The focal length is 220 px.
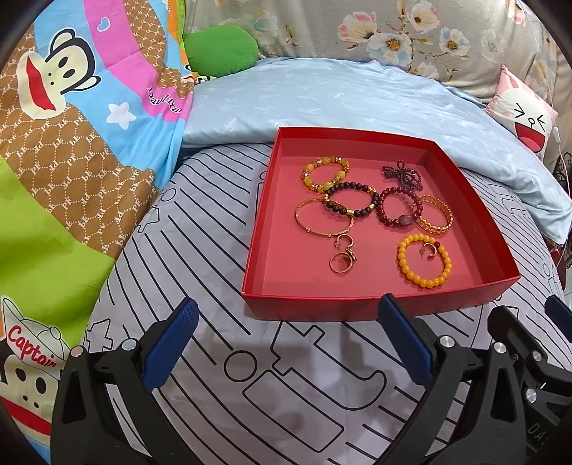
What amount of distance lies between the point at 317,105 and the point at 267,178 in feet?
0.843

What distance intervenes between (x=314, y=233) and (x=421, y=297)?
12.1 cm

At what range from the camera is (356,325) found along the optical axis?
155 millimetres

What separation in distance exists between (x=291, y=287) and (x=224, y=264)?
0.067 meters

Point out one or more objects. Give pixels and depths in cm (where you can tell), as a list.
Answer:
- hoop earring (429, 250)
- dark bead bracelet (352, 199)
- striped bed sheet (214, 250): 20.9 cm

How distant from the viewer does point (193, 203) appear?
10.05 inches

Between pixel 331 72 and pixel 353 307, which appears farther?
pixel 331 72

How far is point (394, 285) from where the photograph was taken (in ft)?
0.570

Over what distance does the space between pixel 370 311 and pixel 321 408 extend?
0.261ft

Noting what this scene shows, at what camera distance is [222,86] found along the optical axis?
1.716 ft

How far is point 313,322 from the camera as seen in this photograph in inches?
6.31

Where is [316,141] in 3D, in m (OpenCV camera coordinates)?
(0.043, -0.127, 0.287)

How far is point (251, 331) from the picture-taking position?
0.519 ft

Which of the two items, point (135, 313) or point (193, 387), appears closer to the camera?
point (193, 387)

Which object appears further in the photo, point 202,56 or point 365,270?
point 202,56

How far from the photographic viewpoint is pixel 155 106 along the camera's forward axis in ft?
1.147

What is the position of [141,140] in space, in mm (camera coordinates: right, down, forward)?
(-252, -161, 298)

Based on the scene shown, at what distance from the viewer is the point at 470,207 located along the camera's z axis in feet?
0.623
